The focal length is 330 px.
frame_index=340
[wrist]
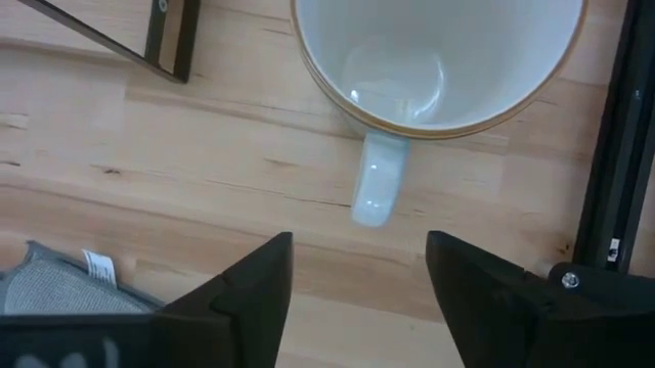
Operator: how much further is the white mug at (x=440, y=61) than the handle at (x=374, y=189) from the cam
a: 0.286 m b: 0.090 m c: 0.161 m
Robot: b
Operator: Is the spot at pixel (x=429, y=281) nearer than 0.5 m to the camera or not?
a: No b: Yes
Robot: b
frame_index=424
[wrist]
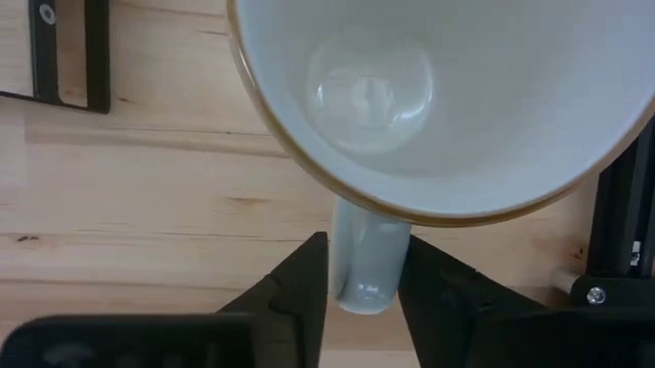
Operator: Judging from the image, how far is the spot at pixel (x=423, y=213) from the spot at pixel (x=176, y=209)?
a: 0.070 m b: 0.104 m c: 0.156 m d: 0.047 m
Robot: c
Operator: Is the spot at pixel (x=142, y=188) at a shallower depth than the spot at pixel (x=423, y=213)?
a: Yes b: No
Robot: b
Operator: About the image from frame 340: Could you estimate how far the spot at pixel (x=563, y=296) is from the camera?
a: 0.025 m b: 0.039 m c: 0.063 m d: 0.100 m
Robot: c
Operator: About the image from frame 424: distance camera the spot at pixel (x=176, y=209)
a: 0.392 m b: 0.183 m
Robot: b
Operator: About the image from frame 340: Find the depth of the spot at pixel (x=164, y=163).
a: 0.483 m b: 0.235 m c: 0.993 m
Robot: b
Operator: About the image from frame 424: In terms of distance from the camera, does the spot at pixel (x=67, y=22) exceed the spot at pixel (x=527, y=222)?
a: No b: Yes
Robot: a
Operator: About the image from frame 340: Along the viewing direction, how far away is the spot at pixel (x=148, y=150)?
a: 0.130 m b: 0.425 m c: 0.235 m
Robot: c
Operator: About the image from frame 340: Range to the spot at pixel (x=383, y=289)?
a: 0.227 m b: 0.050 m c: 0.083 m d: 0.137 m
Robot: a
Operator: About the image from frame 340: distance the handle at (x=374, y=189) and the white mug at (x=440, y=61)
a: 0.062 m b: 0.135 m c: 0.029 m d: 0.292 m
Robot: b
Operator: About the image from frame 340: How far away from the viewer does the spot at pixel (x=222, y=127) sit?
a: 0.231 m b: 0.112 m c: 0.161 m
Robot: a
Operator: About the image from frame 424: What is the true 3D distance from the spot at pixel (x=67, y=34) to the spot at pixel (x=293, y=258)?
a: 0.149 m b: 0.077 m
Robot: a
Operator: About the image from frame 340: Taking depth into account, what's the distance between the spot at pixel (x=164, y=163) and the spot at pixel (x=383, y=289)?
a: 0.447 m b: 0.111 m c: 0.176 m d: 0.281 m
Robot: c
